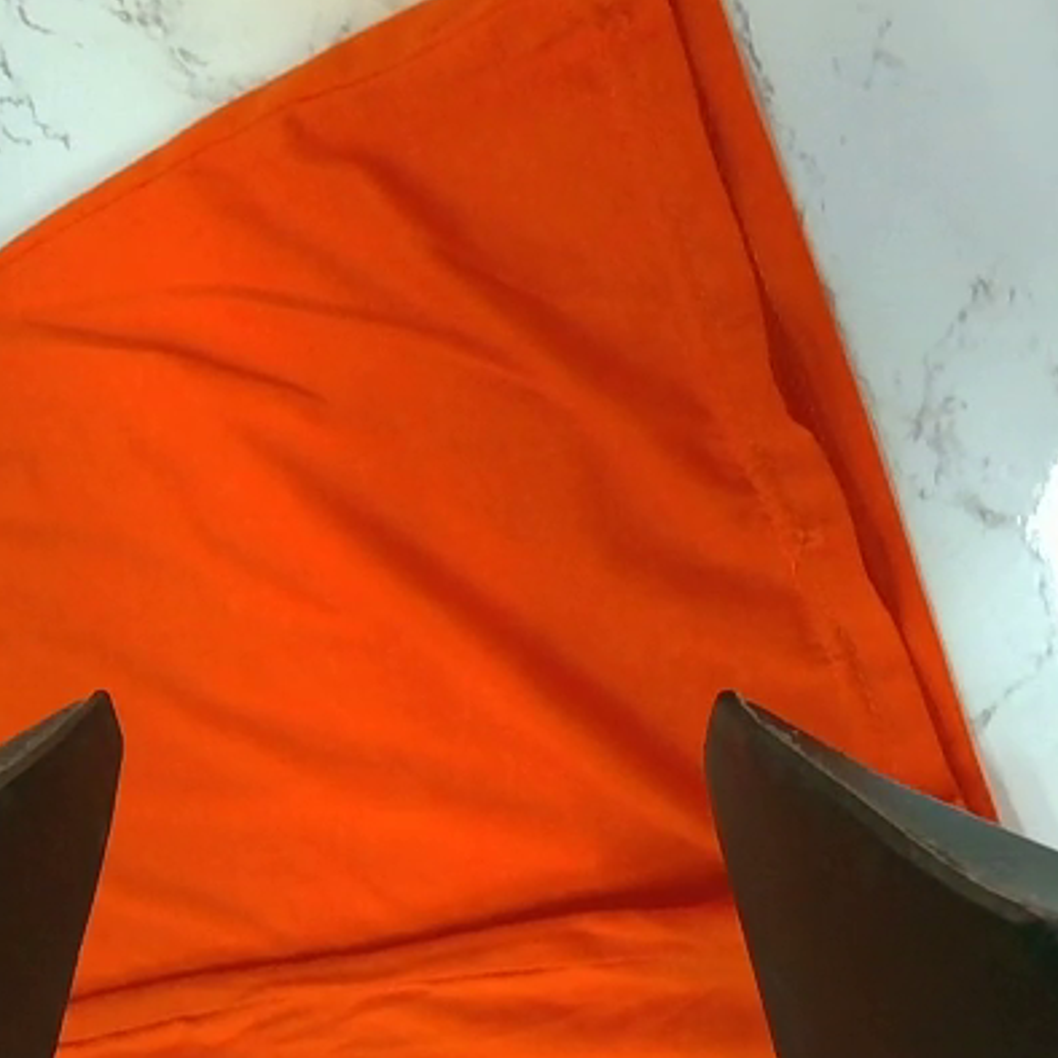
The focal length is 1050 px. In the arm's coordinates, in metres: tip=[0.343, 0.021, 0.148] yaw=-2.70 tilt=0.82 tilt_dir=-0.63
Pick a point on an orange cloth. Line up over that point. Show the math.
Orange cloth: pixel (412, 439)
Spot straight below the gripper: (648, 586)
Offset right in the picture: about -0.066 m
Offset up in the picture: about 0.036 m
Picture right, in the arm's axes = (cos(yaw), sin(yaw)) = (cos(-2.70), sin(-2.70)) = (-0.904, -0.427)
Picture up, in the arm's axes = (-sin(yaw), cos(yaw)) = (0.427, -0.904)
Move = offset right * picture right + offset up * picture up = -0.066 * (-0.904, -0.427) + 0.036 * (0.427, -0.904) = (0.075, -0.004) m
Target = tip + move = (0.343, 0.021) + (0.075, -0.004) = (0.418, 0.017) m
Distance to move = sqrt(0.075^2 + (-0.004)^2) = 0.075 m
Lined up before the move (within 0.02 m)? 0.075 >= 0.02, so no
